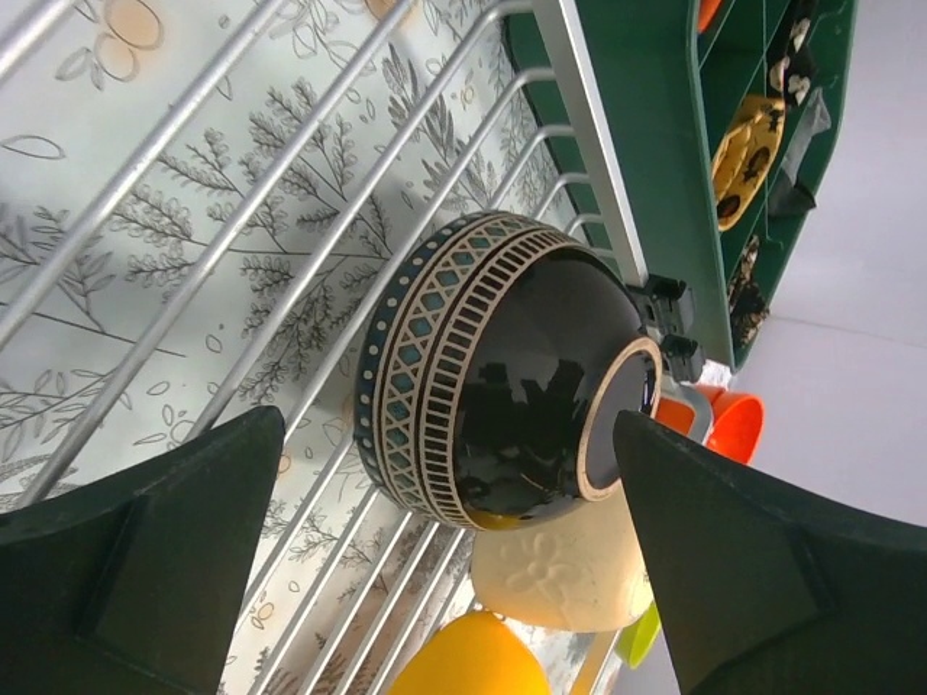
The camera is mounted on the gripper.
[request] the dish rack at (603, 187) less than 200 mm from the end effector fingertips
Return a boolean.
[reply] True
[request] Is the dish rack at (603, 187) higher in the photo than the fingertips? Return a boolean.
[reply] True
